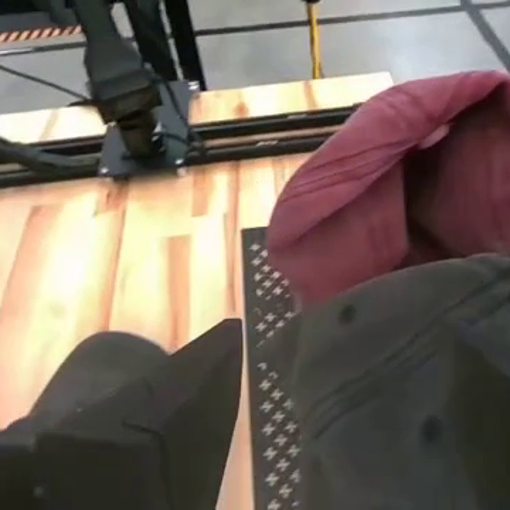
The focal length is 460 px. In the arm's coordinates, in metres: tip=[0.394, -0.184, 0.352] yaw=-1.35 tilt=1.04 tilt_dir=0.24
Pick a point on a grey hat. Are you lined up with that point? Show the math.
Grey hat: at (366, 370)
Where the gripper would land if it went straight down: (331, 467)
Offset right in the picture ≈ 0.015 m
Offset up in the picture ≈ 0.032 m
Picture right, in the arm's axes = (cos(yaw), sin(yaw)) = (cos(-1.35), sin(-1.35)) = (0.219, -0.976)
Picture up, in the arm's axes = (-sin(yaw), cos(yaw)) = (0.976, 0.219)
Move = offset right × picture right + offset up × picture up = 0.015 × (0.219, -0.976) + 0.032 × (0.976, 0.219) = (0.035, -0.008) m
Target = tip + move = (0.394, -0.184) + (0.035, -0.008) = (0.429, -0.192) m
Length of the move = √(0.035² + (-0.008)²) = 0.036 m
Lined up (within 0.02 m)? 0.036 ≥ 0.02, so no
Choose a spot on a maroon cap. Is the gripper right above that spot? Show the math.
Maroon cap: at (438, 182)
Where the gripper would land if it went straight down: (331, 467)
Offset right in the picture ≈ 0.062 m
Offset up in the picture ≈ 0.132 m
Picture right, in the arm's axes = (cos(yaw), sin(yaw)) = (cos(-1.35), sin(-1.35)) = (0.219, -0.976)
Picture up, in the arm's axes = (-sin(yaw), cos(yaw)) = (0.976, 0.219)
Move = offset right × picture right + offset up × picture up = 0.062 × (0.219, -0.976) + 0.132 × (0.976, 0.219) = (0.142, -0.032) m
Target = tip + move = (0.394, -0.184) + (0.142, -0.032) = (0.536, -0.216) m
Length of the move = √(0.142² + (-0.032)²) = 0.146 m
Lined up (within 0.02 m)? 0.146 ≥ 0.02, so no
